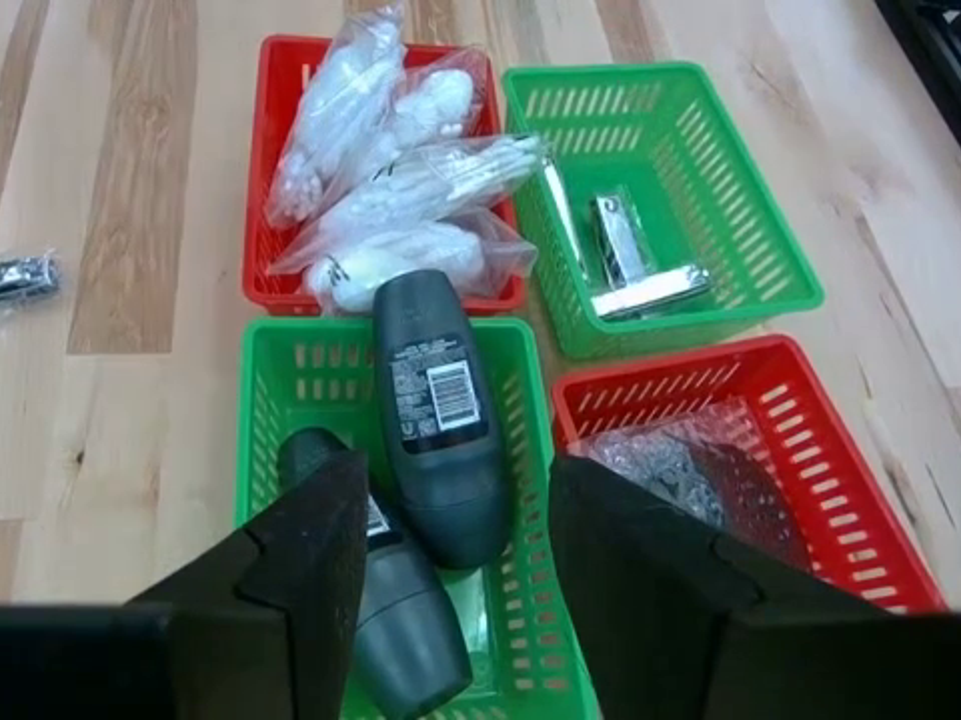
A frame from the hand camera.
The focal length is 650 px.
Operator: For the red basket at (291, 57) to come in line with the fixed gripper, does it have to move right? Answer in JSON.
Robot: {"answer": true}
Operator: Gripper needs to line up with the green basket at (633, 127). Right or left? Answer in JSON.
Robot: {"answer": "right"}
Operator: So the gripper's too far from the green basket at (633, 127) — which way should it move in the image, up or down? Answer in JSON.
Robot: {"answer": "up"}
